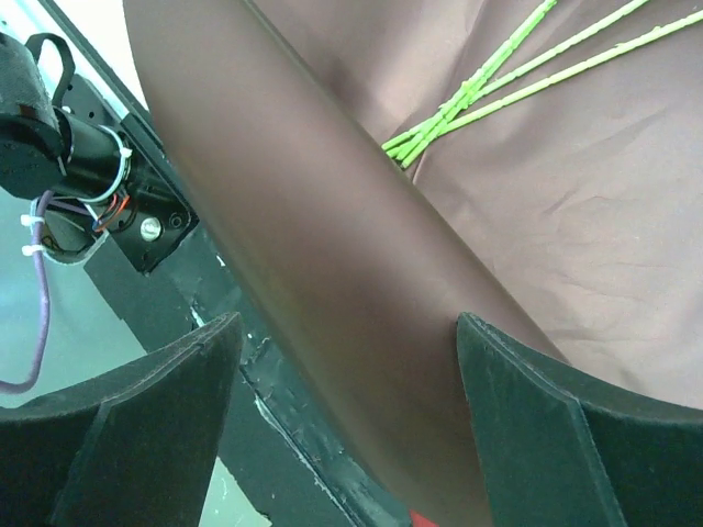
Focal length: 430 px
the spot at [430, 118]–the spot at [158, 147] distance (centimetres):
22.9
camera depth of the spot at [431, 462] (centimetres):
15.8
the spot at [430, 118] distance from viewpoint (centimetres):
29.6
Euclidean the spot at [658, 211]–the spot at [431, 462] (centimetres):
20.7
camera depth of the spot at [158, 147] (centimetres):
36.5
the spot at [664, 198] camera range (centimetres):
25.1
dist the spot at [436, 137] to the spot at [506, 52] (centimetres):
6.9
